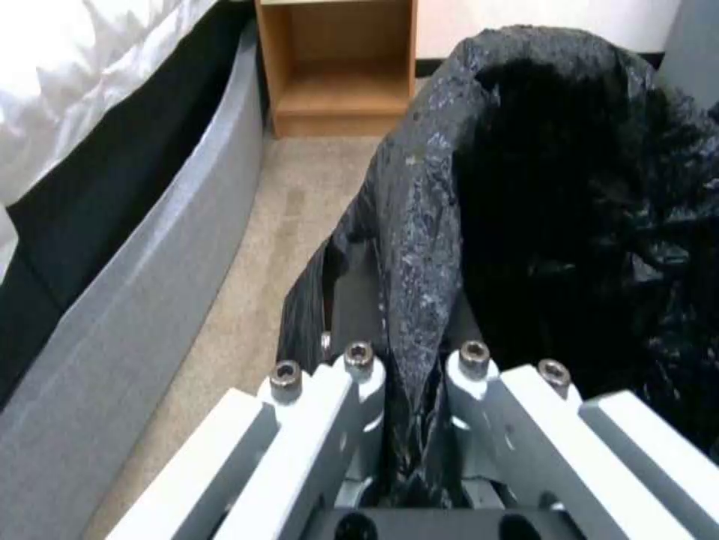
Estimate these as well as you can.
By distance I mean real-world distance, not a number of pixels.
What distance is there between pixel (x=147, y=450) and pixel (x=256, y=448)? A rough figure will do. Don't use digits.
five hundred eighty-four millimetres

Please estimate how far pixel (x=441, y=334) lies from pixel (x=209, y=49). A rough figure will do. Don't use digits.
eight hundred fifty-three millimetres

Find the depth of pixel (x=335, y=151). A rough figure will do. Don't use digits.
one thousand twenty-eight millimetres

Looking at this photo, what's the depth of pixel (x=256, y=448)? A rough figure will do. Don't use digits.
eighty millimetres

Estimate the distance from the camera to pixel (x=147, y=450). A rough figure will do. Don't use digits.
five hundred fifty-one millimetres

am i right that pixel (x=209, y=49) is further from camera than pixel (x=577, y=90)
yes

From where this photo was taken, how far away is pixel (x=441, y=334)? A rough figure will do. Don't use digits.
ninety-five millimetres

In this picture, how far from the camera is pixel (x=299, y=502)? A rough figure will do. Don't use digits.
sixty-three millimetres

